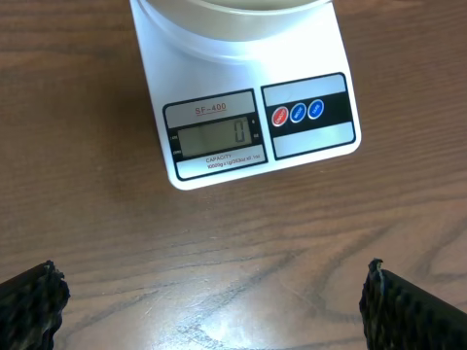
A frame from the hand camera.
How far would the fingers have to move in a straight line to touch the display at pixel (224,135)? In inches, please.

I'd put it at 5.7 in.

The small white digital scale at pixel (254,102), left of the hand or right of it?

Going by the photo, right.

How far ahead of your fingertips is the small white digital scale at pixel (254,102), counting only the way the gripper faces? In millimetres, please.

Approx. 159 mm.

